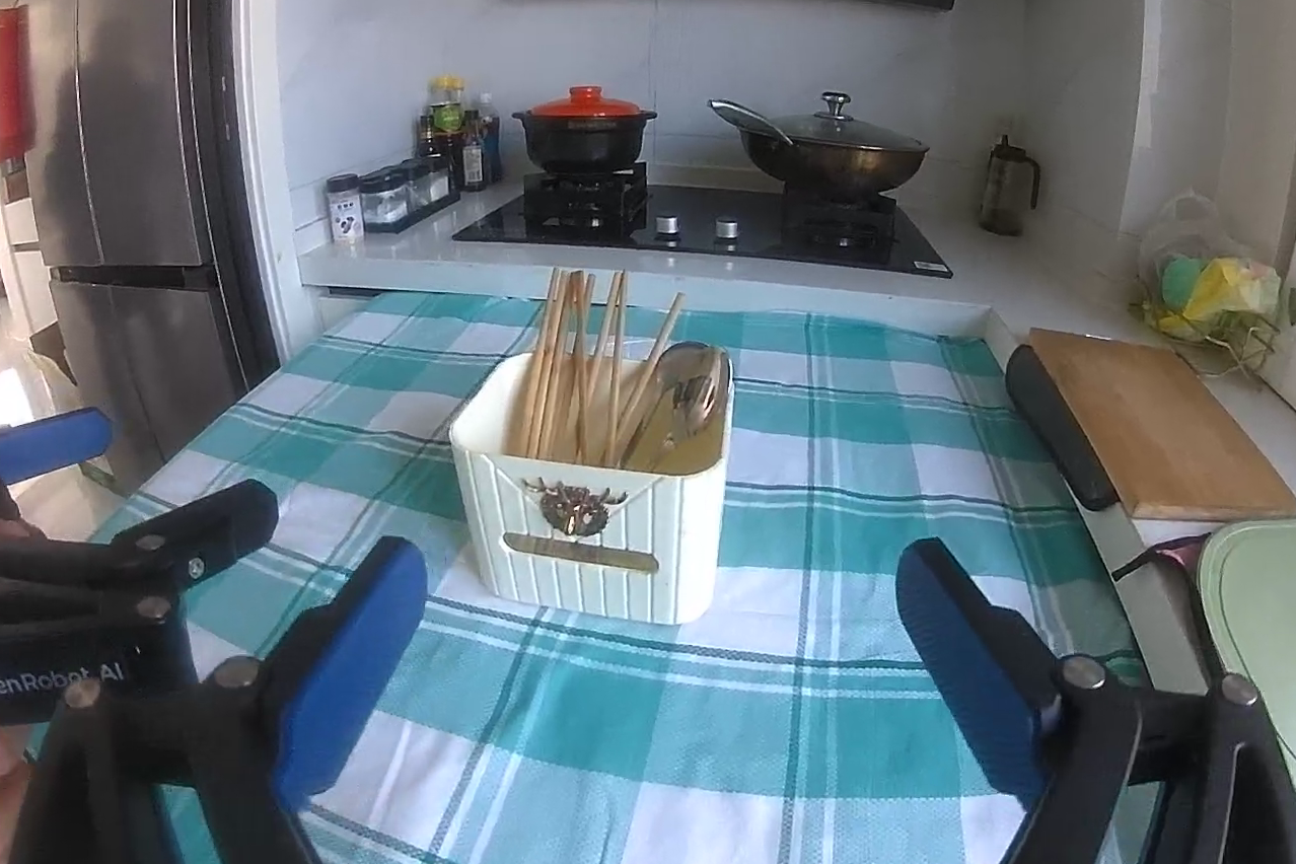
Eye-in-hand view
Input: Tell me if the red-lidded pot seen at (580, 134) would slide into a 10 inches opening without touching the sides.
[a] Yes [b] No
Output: [a] Yes
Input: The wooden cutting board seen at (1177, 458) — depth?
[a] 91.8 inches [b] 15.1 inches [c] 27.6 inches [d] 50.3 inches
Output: [b] 15.1 inches
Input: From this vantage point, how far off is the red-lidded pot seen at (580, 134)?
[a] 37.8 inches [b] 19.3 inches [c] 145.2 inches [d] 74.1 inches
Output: [a] 37.8 inches
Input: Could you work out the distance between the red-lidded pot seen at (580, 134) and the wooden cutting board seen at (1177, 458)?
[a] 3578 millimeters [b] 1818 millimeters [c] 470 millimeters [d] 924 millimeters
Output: [d] 924 millimeters
